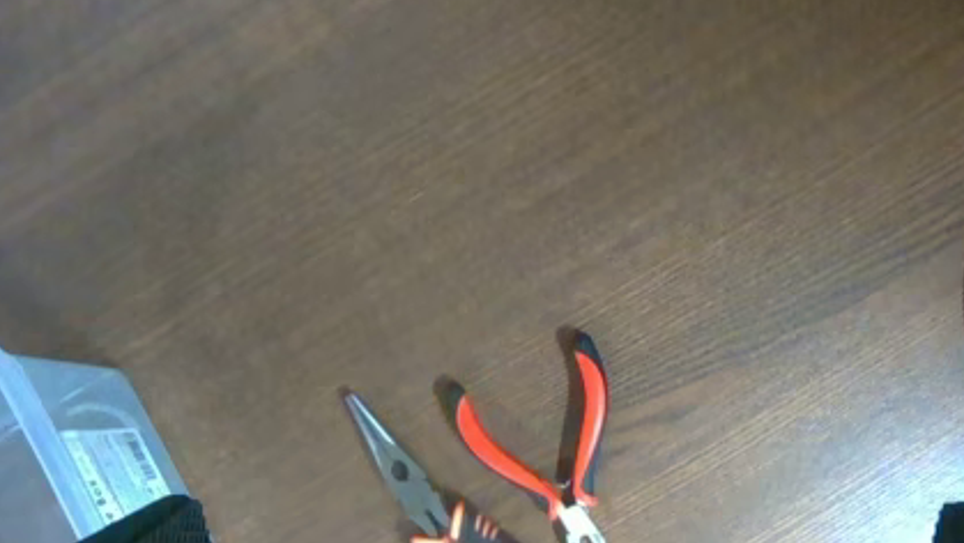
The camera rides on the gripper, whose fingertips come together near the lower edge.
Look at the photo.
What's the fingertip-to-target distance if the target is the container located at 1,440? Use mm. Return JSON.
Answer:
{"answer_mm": 416}
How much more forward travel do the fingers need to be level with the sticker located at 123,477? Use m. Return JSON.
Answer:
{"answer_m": 0.181}
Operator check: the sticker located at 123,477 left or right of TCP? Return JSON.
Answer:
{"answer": "left"}
